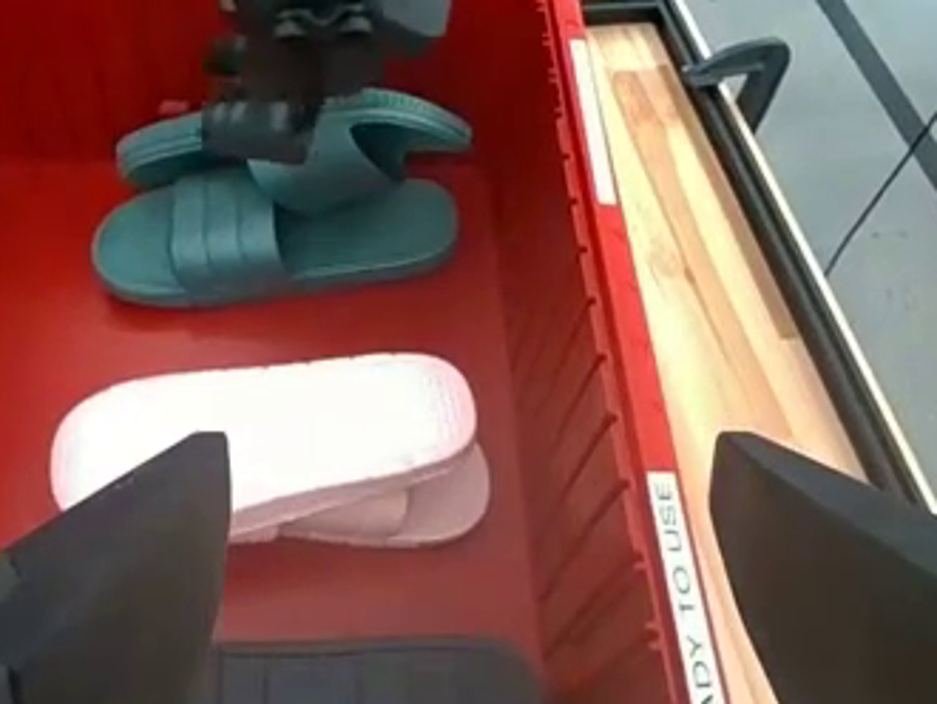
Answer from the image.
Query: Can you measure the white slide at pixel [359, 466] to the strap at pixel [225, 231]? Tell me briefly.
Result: Roughly 8.3 in.
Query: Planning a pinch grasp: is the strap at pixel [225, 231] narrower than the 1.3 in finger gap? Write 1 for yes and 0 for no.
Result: 0
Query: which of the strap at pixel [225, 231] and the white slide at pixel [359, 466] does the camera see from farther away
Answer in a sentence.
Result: The strap is more distant.
